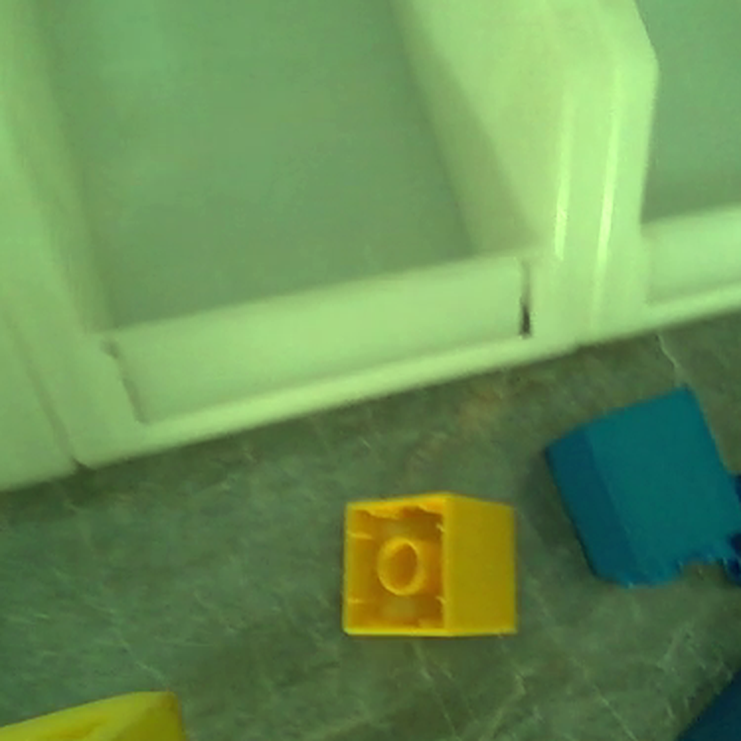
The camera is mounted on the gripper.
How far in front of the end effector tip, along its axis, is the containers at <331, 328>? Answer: 3.6 inches
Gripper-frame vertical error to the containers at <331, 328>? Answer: 0.8 inches up
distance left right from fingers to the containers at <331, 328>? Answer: 1.2 inches to the left
